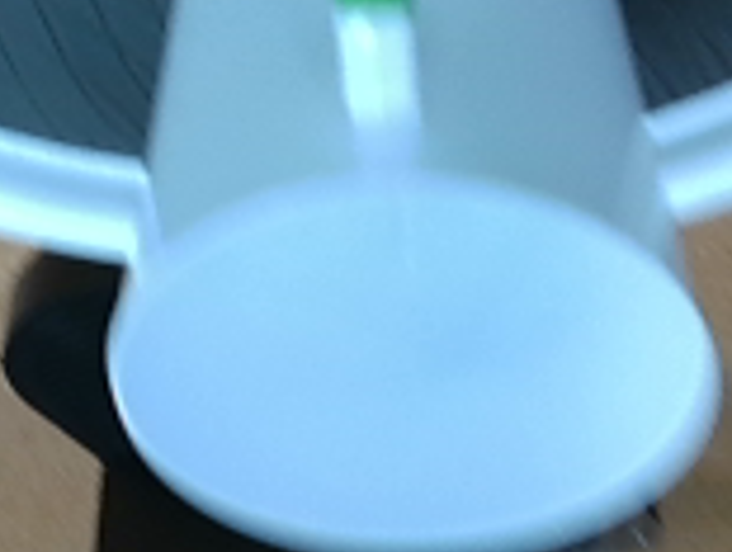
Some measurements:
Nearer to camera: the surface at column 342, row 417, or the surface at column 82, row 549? surface at column 342, row 417
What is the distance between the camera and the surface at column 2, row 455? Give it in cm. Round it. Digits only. 69
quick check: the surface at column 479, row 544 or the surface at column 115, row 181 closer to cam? surface at column 479, row 544
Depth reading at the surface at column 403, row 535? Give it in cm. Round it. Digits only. 20
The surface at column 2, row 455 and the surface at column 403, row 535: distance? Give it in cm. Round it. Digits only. 53
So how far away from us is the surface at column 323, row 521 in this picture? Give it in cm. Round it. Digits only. 20
